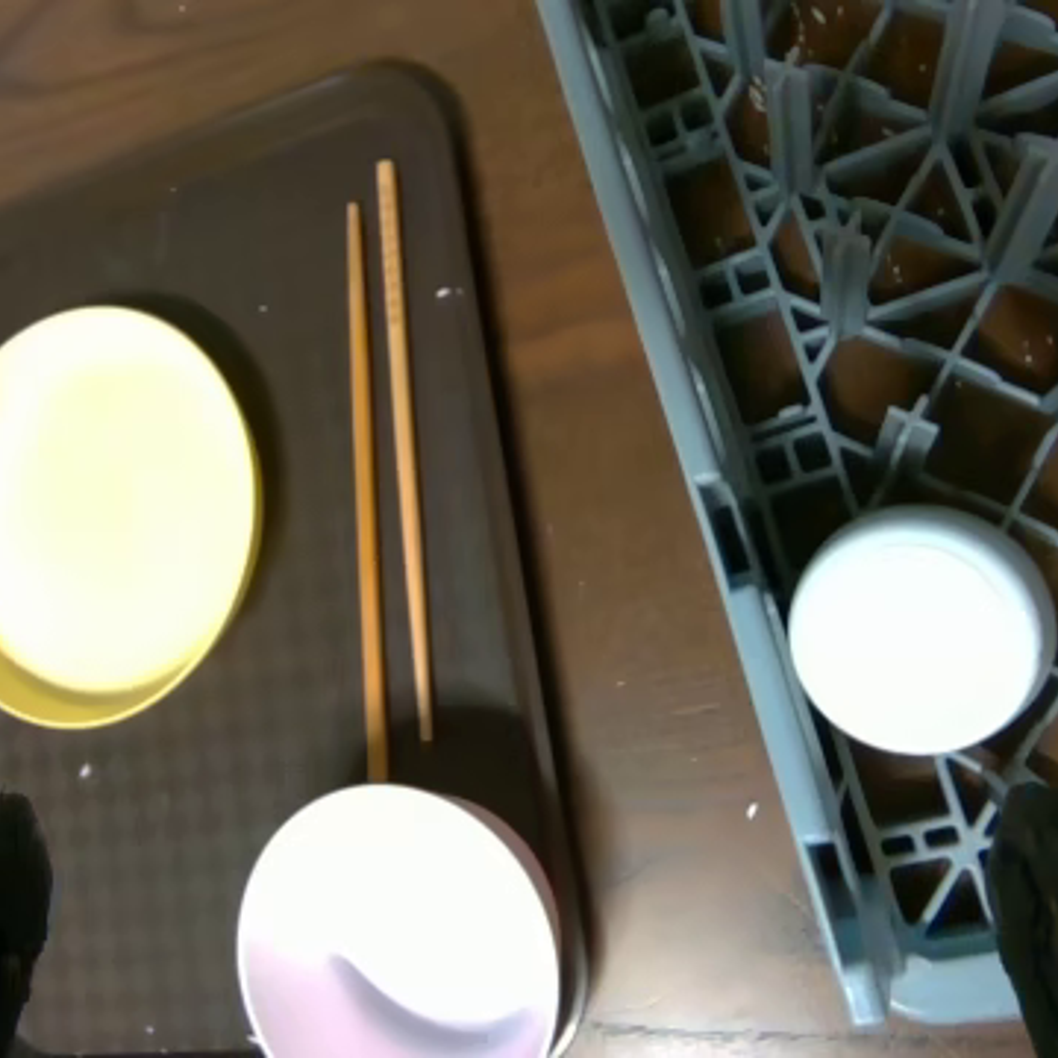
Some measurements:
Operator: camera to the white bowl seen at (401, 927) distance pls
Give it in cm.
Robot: 36 centimetres
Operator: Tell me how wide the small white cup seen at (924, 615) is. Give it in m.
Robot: 0.06 metres
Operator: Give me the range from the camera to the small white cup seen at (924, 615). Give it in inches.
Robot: 9 inches
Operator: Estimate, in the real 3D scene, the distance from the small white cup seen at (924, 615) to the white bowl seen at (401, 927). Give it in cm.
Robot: 24 centimetres
